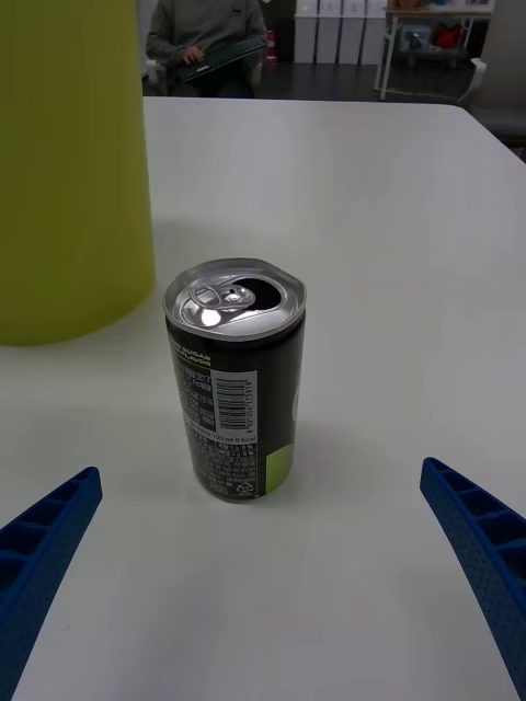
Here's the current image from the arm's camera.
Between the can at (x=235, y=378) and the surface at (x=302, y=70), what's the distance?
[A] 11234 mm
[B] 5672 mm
[B] 5672 mm
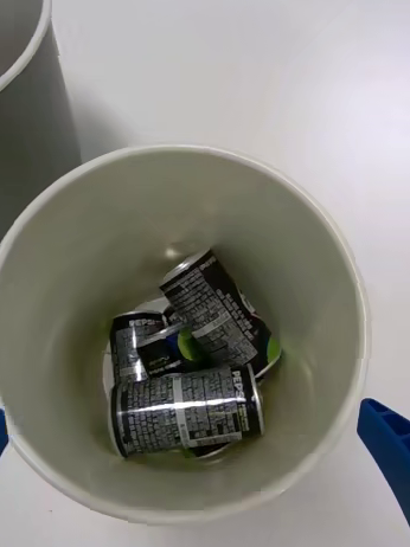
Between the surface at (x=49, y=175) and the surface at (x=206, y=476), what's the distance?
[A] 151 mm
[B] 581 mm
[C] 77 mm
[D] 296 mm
[D] 296 mm
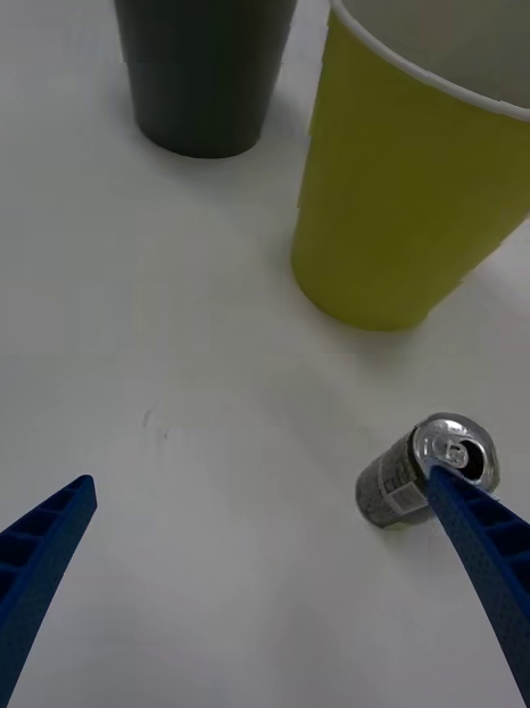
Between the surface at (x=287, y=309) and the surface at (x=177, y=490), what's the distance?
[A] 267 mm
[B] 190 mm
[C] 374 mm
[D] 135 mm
[B] 190 mm
